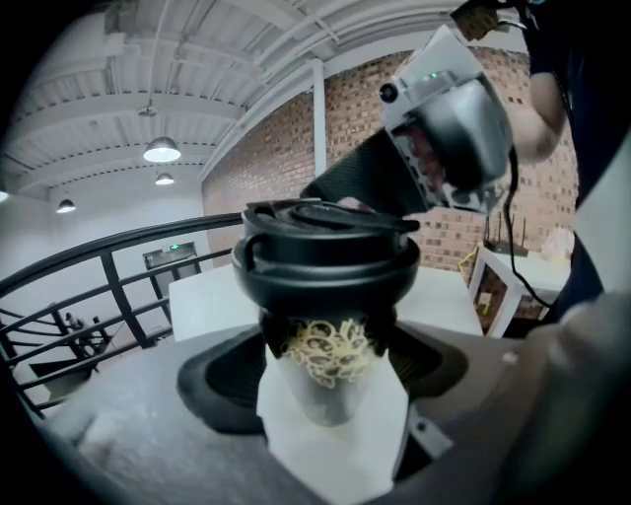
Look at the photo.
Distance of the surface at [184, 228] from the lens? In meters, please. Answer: 0.617 meters
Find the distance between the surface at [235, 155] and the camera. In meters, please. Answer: 2.181 meters
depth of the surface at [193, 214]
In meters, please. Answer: 3.846 meters
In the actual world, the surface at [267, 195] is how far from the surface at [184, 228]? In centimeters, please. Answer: 135.7 centimeters
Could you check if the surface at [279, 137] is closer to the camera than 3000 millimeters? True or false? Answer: True
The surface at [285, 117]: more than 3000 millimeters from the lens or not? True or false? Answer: False
